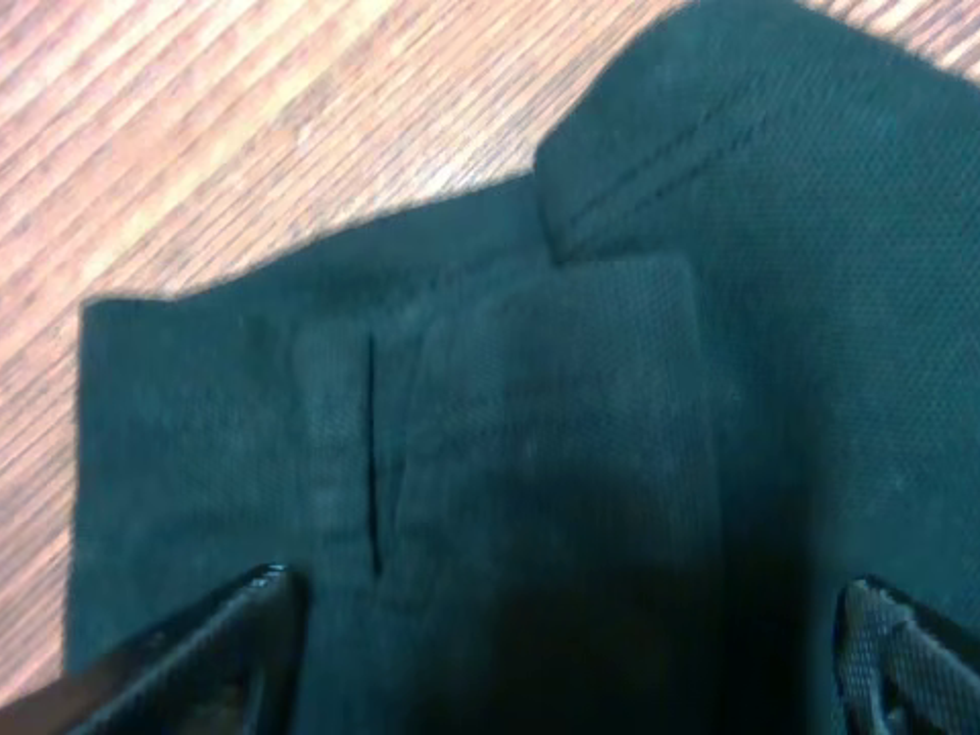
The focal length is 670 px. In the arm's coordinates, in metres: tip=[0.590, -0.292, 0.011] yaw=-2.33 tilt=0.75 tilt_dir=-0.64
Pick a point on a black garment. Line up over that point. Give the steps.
Black garment: at (795, 350)
Going straight down, the gripper lands at: (567, 602)
Gap right in the picture ~ 0.035 m
Gap up in the picture ~ 0.037 m
Picture right, in the arm's axes = (cos(yaw), sin(yaw)) = (cos(-2.33), sin(-2.33)) = (-0.688, -0.725)
Picture up, in the arm's axes = (-sin(yaw), cos(yaw)) = (0.725, -0.688)
Move = gap right * picture right + gap up * picture up = 0.035 * (-0.688, -0.725) + 0.037 * (0.725, -0.688) = (0.003, -0.051) m
Target = tip + move = (0.590, -0.292) + (0.003, -0.051) = (0.593, -0.343) m
Length of the move = sqrt(0.003**2 + (-0.051)**2) = 0.051 m
Lined up before moving (within 0.02 m)? 0.051 >= 0.02, so no
